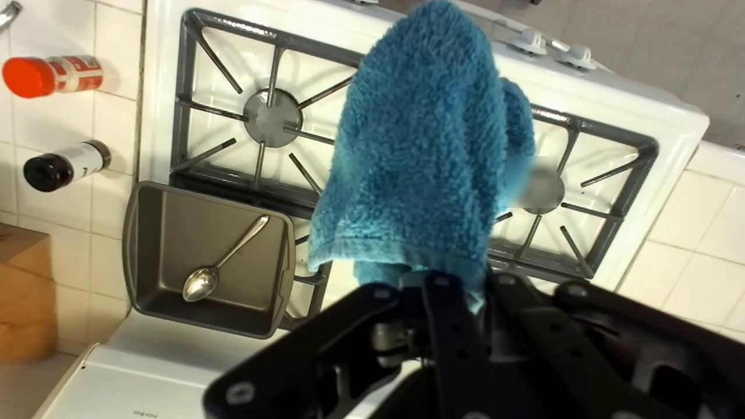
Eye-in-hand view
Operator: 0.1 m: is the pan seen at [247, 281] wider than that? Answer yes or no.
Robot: yes
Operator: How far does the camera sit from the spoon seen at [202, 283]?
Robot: I'd say 0.658 m.
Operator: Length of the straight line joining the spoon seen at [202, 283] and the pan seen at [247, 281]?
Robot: Straight line: 0.067 m.
